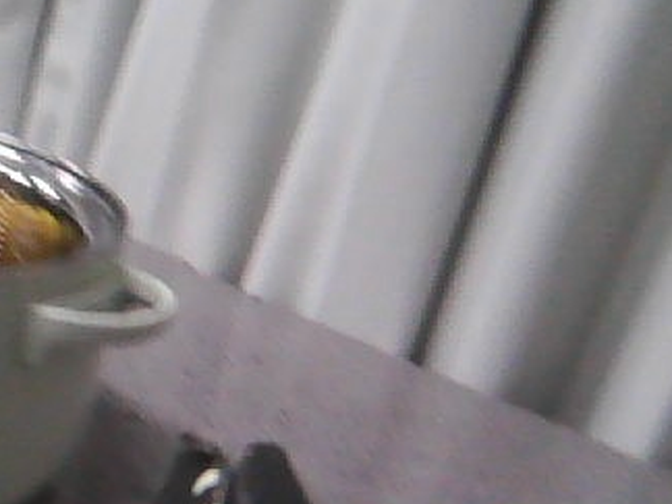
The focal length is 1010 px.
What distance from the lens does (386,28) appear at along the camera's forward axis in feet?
2.37

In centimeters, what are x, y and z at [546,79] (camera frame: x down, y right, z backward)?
(-11.7, 14.1, -70.5)

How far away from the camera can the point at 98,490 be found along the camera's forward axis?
1.589ft

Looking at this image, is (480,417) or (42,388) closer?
(42,388)

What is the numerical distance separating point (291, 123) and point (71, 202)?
13.74 inches

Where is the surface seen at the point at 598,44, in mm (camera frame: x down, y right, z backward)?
(-135, 169, -681)

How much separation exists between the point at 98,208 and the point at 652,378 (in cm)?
41.8

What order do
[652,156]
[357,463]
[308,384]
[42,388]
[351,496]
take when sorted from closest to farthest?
[42,388], [351,496], [357,463], [308,384], [652,156]

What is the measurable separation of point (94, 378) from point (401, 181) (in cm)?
36.2

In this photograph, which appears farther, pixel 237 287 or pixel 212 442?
pixel 237 287

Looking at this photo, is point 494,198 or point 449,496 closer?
point 449,496

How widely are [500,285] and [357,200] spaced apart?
0.12m

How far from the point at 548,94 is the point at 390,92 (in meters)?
0.11

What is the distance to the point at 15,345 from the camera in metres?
0.36

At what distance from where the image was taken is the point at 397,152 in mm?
734

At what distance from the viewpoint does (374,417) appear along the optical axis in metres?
0.66

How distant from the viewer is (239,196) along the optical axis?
0.82 m

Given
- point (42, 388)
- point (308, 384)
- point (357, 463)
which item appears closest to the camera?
point (42, 388)

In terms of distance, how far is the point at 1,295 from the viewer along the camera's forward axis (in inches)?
13.78

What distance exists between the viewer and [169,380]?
61.9cm

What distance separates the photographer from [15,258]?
0.51 m

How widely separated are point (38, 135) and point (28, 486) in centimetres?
55.6

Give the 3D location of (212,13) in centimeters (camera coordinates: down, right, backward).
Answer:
(-18.5, -9.5, -77.8)
